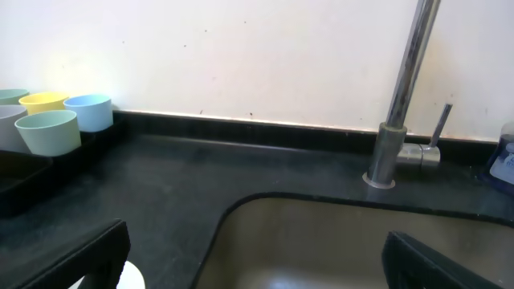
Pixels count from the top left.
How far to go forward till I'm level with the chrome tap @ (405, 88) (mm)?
267 millimeters from the fingertips.
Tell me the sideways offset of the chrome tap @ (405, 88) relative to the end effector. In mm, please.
Roughly 189 millimeters to the right.
